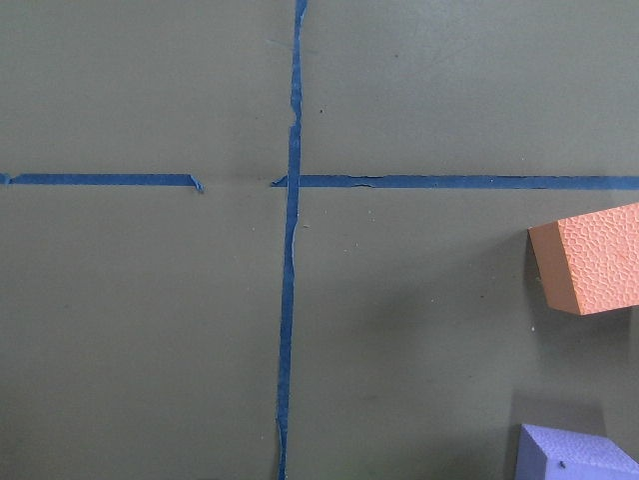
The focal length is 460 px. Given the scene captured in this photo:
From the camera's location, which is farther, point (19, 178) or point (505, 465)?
point (19, 178)

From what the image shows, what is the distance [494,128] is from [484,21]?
0.278 ft

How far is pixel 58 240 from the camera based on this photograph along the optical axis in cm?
41.0

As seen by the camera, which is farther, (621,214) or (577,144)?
(577,144)

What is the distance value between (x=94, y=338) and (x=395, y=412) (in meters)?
0.262

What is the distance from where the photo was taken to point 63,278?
407 mm

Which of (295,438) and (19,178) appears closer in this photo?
(295,438)

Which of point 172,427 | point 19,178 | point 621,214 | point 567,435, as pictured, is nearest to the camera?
point 621,214

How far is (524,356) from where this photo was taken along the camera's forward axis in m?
0.342

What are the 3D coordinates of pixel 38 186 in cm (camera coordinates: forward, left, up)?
(41.5, 25.4, 4.7)

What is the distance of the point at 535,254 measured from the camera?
1.122 feet

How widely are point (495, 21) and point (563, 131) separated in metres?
0.100

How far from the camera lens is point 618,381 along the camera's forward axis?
33.1 centimetres

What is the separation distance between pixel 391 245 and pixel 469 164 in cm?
8.6

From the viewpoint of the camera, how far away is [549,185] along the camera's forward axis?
1.132 feet

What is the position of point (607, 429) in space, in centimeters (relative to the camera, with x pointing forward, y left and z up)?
(33.0, -20.6, -13.7)

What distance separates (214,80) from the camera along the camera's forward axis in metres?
0.393

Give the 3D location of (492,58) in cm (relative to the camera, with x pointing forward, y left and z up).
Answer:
(35.7, -13.3, 13.9)

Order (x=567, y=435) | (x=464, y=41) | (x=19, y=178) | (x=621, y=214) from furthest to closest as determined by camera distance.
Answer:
(x=19, y=178)
(x=464, y=41)
(x=567, y=435)
(x=621, y=214)

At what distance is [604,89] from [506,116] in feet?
0.236

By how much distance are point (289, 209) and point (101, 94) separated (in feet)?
0.660

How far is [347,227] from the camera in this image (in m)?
0.368

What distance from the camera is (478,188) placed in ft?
1.160
